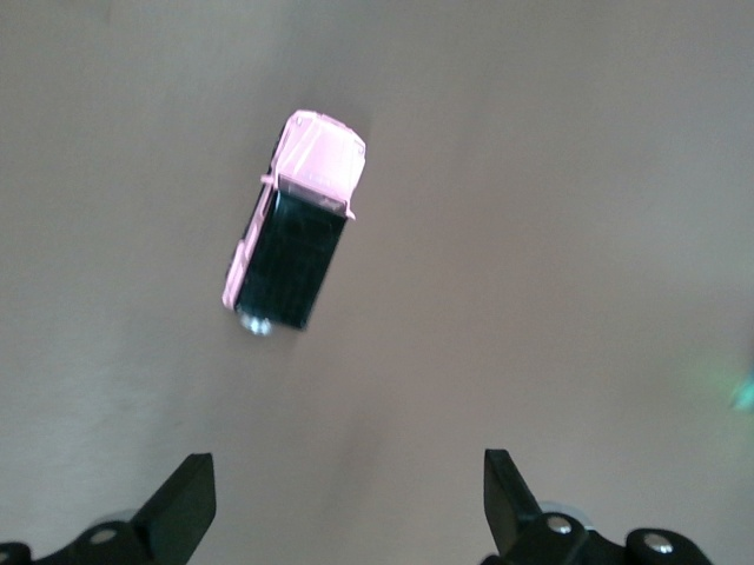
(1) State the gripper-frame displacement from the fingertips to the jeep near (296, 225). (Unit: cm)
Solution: Left by 3.6cm, up by 8.8cm and forward by 9.3cm.
